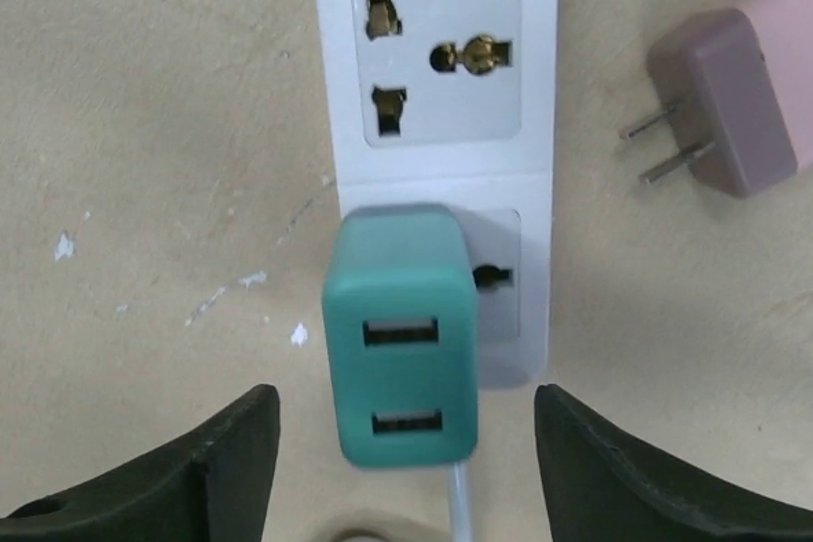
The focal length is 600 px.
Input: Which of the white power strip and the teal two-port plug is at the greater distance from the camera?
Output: The white power strip.
